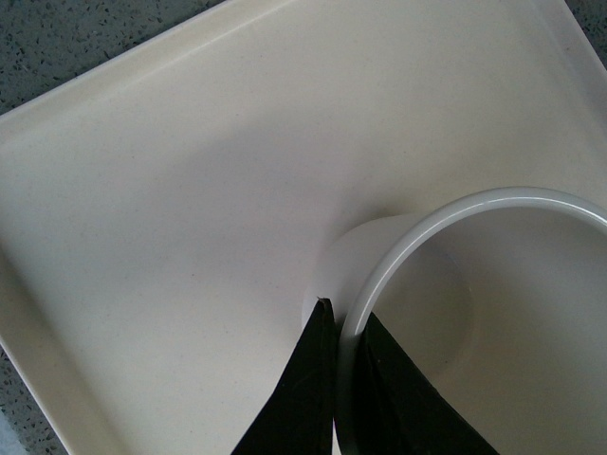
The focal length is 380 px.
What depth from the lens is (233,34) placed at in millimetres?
180

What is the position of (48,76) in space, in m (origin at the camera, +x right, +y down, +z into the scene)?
(-0.114, -0.070, 0.168)

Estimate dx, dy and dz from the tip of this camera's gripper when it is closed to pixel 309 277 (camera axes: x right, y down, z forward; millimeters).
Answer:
(-6, -1, 70)

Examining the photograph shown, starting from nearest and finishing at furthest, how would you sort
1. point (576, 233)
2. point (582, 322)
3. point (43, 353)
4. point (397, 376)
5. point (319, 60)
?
point (397, 376) < point (576, 233) < point (582, 322) < point (43, 353) < point (319, 60)

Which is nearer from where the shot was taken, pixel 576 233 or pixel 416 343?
pixel 576 233

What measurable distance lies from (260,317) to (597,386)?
0.121m

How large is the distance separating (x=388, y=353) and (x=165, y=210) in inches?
4.92

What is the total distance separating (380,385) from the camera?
0.068 meters

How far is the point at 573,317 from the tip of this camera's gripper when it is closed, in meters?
0.080

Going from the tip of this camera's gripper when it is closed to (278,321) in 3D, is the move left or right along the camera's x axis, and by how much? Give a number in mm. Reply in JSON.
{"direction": "left", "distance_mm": 20}

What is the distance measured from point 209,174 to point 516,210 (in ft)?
0.416

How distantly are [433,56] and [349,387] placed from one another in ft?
0.571

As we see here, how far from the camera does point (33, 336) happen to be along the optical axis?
0.156 m

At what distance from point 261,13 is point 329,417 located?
184 mm

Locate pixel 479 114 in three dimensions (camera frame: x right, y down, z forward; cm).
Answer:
(8.9, -6.0, 19.0)

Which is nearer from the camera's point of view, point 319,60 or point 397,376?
point 397,376

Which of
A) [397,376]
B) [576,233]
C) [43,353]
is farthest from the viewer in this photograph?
[43,353]

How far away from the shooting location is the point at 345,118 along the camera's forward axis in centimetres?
18.2

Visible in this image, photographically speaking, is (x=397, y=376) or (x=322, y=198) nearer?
(x=397, y=376)

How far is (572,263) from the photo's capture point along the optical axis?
11.1 centimetres

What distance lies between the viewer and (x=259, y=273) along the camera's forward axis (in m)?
0.170

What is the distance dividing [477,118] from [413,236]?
141mm

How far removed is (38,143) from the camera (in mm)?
164

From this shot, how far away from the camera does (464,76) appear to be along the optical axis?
191 millimetres

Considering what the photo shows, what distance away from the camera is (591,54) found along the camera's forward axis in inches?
7.64

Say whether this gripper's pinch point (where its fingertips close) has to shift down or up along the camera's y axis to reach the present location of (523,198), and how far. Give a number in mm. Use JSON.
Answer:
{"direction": "up", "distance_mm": 29}

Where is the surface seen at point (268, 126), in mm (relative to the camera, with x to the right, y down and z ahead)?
(-16, -50, 177)
